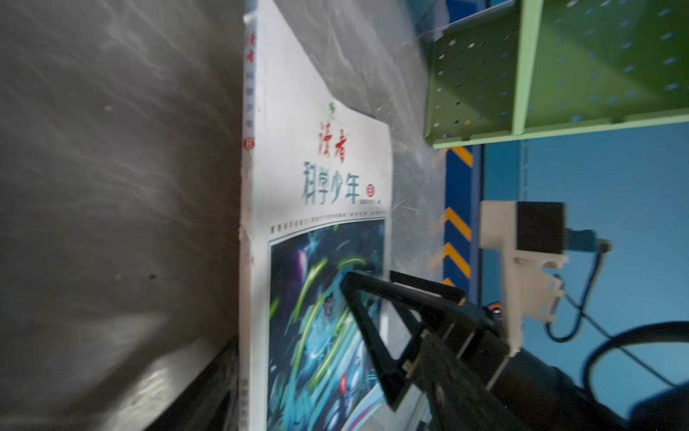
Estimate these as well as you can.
- Say which is more distant from the camera: the spot at pixel 76,270 or the spot at pixel 504,170.
- the spot at pixel 504,170
- Would you say the spot at pixel 336,17 lies more than 30 centimetres from where the camera is? Return a boolean.
- false
- Between the spot at pixel 394,152 and the spot at pixel 106,120, which is nearer the lens?
- the spot at pixel 106,120
- Quick one: depth of the spot at pixel 279,269? A rough figure will do.
- 12 centimetres
- Work out how far the spot at pixel 427,306 is from the camera's viewpoint. A rough figure will do.
- 14 centimetres
- Work out how far the spot at pixel 106,120 is from the spot at pixel 394,152. A rough figure will do.
- 25 centimetres
